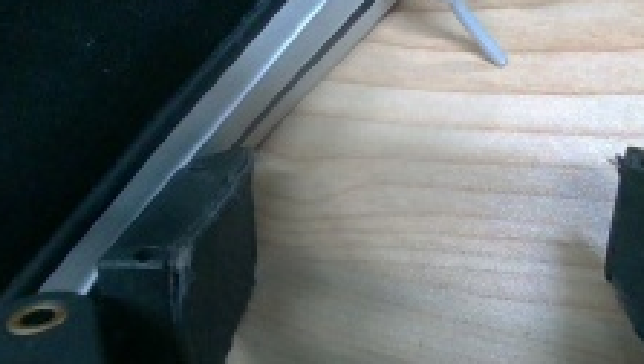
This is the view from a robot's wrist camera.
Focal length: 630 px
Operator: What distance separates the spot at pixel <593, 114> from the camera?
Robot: ~119 millimeters
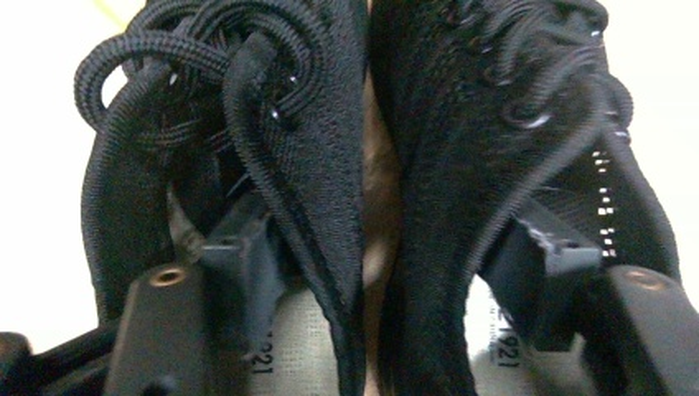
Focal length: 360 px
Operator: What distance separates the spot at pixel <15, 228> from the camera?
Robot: ~180 millimeters
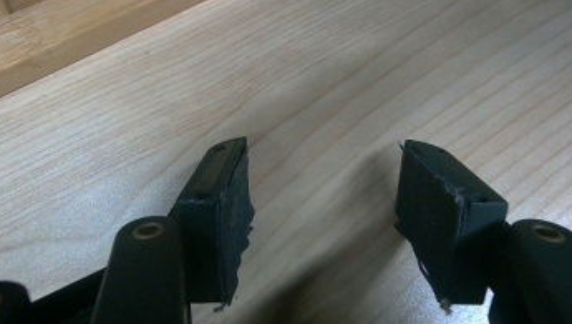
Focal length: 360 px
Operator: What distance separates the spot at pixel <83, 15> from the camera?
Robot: ~121 millimeters
